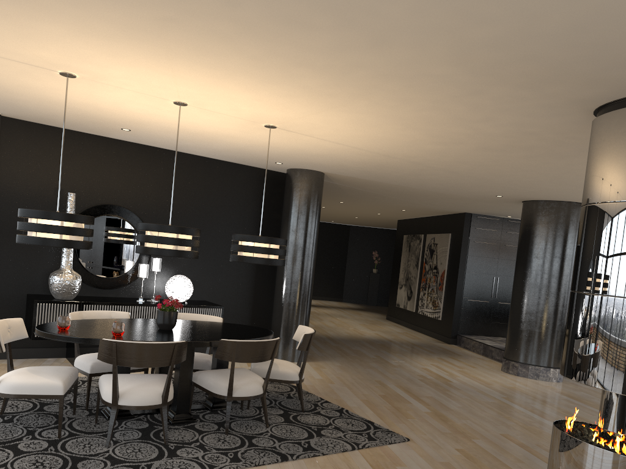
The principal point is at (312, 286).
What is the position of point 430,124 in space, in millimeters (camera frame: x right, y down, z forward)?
(986, -1352, 4520)

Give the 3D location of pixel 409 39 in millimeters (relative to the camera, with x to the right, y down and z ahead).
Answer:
(510, -1305, 2857)

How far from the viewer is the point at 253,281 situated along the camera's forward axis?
26.2ft

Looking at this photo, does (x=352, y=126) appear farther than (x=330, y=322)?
No

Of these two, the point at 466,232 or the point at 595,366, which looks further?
the point at 466,232

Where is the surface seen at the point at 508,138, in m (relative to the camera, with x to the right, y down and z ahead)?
(1.71, -1.29, 4.72)

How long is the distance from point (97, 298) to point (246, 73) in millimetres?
3929

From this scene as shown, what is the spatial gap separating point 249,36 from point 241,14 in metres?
0.27

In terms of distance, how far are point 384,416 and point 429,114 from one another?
2.95 m

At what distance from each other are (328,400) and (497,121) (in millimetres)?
3278

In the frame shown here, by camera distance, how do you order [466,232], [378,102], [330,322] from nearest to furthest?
1. [378,102]
2. [466,232]
3. [330,322]

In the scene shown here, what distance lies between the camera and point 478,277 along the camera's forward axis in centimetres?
1117

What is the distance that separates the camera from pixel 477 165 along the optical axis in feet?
19.9

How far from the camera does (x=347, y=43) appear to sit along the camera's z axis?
2.98 meters

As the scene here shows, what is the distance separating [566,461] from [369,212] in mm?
10065

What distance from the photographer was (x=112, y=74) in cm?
402

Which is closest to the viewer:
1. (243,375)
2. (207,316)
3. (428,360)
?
(243,375)

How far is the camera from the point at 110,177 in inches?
263

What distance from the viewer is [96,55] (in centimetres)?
363

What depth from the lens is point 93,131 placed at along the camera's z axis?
250 inches

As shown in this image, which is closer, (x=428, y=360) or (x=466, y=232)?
(x=428, y=360)

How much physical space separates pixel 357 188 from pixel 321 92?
5.15 metres

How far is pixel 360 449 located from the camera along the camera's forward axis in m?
4.45
